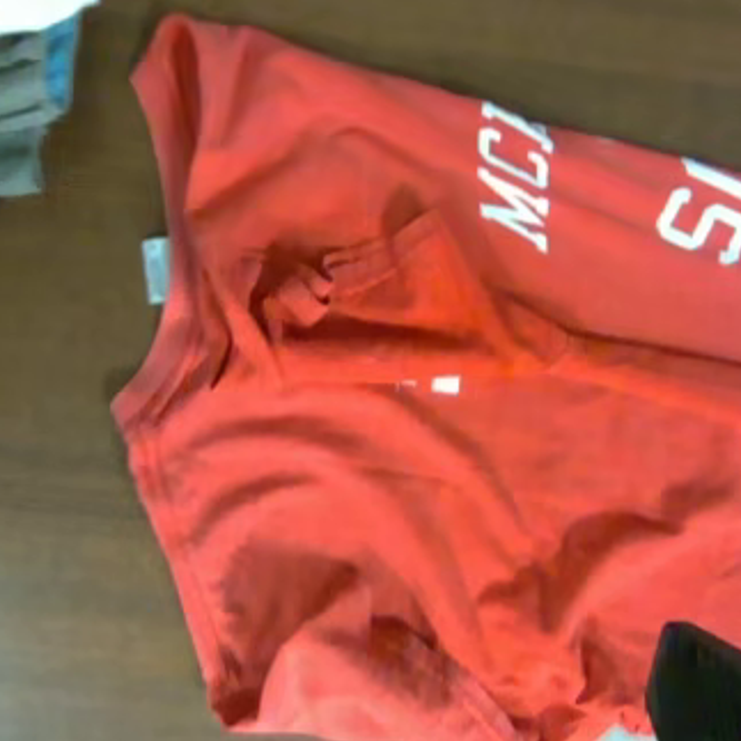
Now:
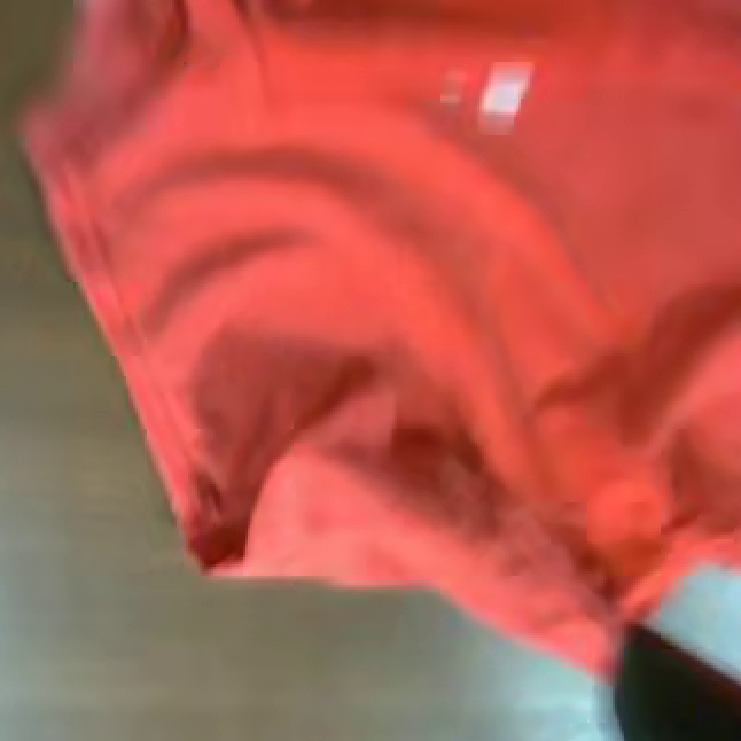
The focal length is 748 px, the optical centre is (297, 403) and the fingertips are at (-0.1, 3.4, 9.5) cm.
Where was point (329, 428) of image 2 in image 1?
[323, 619]
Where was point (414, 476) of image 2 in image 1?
[385, 656]
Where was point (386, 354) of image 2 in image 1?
[365, 563]
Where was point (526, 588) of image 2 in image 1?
out of view
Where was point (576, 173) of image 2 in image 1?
[500, 435]
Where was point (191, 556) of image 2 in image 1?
[216, 714]
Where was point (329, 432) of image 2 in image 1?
[322, 622]
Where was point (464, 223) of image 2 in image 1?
[420, 469]
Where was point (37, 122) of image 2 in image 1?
[123, 398]
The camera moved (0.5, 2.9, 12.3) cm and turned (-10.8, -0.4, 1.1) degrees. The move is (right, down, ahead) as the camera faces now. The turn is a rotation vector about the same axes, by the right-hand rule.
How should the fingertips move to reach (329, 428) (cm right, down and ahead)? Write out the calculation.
In image 1: (323, 619)
Lens distortion: small
Corrected for the turn = (323, 619) rotated by (10.8, 0.4, -1.1) degrees = (330, 472)
Parallax in y = 472 - 428 = 44 px
Pixels from centre = 472 - 403 = 69 px
Depth = (focal length * move down - pixels from centre * move ahead) / parallax = (748 * 2.9 - 69 * 12.3) / 44 = (2169.2 - 848.7) / 44 = 1320.5 / 44 = 30.0 cm
Right of the camera = (x - centre x) * depth / focal length = (329 - 297) * 30.0 / 748 = 1.3 cm
Down from the camera = (y - centre y) * depth / focal length = (428 - 403) * 30.0 / 748 = 1.0 cm
From the fingertips = (right, down, depth) - fingertips = (1.3, 1.0, 30.0) - (-0.1, 3.4, 9.5) = (1.4, -2.4, 20.5) cm
Between the fingers? no
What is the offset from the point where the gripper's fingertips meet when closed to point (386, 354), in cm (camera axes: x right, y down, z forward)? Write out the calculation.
In image 1: (365, 563)
Lens distortion: small
Corrected for the turn = (365, 563) rotated by (10.8, 0.4, -1.1) degrees = (370, 418)
Parallax in y = 418 - 354 = 64 px
Pixels from centre = 418 - 403 = 15 px
Depth = (focal length * move down - pixels from centre * move ahead) / parallax = (748 * 2.9 - 15 * 12.3) / 64 = (2169.2 - 184.5) / 64 = 1984.7 / 64 = 31.0 cm
Right of the camera = (x - centre x) * depth / focal length = (386 - 297) * 31.0 / 748 = 3.7 cm
Down from the camera = (y - centre y) * depth / focal length = (354 - 403) * 31.0 / 748 = -2.0 cm
From the fingertips = (right, down, depth) - fingertips = (3.7, -2.0, 31.0) - (-0.1, 3.4, 9.5) = (3.8, -5.4, 21.5) cm
Between the fingers? no
